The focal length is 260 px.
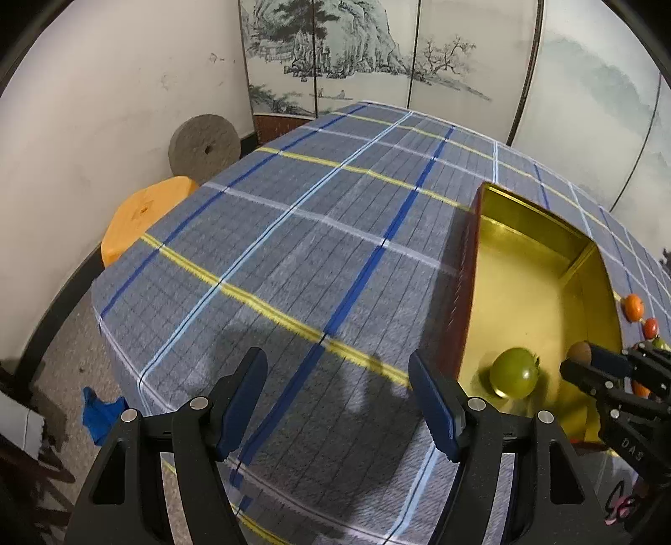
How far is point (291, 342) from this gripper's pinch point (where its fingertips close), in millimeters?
55

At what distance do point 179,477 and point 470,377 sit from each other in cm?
17.9

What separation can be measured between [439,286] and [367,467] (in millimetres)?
150

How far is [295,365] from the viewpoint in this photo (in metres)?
0.165

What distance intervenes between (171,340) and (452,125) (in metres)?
0.624

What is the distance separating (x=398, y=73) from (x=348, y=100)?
29.5 centimetres

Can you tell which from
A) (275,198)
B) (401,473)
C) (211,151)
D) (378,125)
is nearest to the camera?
(401,473)

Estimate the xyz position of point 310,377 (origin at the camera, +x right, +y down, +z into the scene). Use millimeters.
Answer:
(-17, 61, 161)

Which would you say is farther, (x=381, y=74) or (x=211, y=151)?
(x=211, y=151)

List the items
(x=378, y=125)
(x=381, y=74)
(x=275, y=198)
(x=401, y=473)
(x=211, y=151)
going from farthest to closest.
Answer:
(x=211, y=151), (x=381, y=74), (x=378, y=125), (x=275, y=198), (x=401, y=473)

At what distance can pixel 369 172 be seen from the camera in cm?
30.3

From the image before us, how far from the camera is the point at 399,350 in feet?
0.565

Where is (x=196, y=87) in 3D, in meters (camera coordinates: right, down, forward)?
(-0.769, -1.081, 0.952)

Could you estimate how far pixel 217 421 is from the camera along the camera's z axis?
0.212ft

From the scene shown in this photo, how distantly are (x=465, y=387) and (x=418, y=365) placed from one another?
89mm

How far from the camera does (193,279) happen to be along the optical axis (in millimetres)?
205

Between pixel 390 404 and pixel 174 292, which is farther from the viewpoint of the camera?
pixel 174 292

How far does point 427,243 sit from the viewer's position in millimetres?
232

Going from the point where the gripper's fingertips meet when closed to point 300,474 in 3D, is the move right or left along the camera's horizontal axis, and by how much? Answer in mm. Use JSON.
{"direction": "left", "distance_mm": 21}

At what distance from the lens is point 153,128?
0.886 meters

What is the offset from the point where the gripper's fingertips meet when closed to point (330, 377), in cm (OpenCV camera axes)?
(-0.3, 2.7, 3.0)

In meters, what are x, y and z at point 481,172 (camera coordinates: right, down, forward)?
(0.225, -0.172, 0.327)

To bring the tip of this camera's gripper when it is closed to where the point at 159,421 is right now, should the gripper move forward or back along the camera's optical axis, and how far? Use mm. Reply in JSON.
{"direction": "back", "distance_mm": 69}

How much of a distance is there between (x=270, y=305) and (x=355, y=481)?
0.454 ft

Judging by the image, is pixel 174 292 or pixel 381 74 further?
pixel 381 74

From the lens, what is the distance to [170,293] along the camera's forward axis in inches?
7.71

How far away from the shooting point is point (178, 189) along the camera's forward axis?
0.565m
